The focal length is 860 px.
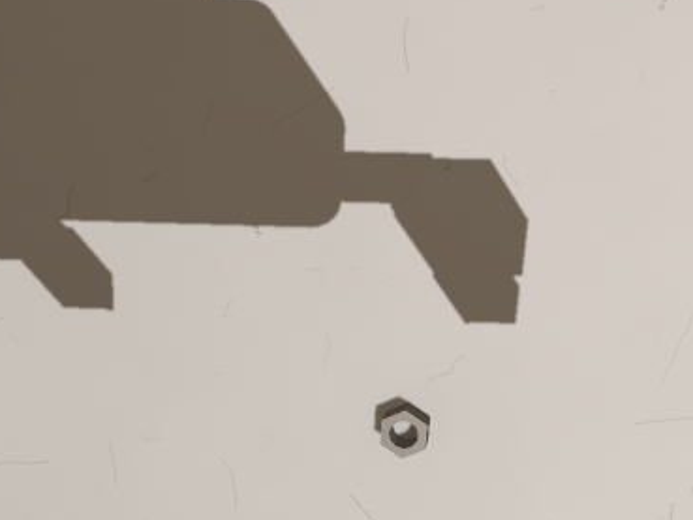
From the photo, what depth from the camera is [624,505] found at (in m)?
0.23

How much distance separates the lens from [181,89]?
0.785ft

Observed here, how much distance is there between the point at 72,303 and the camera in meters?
0.26

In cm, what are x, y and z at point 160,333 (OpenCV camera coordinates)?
(-5.2, 2.2, 25.6)

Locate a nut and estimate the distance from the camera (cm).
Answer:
[402, 443], 24.2 cm

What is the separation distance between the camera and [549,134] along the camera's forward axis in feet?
0.72

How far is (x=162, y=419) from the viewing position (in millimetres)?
261

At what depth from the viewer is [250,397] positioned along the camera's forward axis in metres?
0.25

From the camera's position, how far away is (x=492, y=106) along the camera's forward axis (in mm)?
222

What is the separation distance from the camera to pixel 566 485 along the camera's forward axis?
238mm
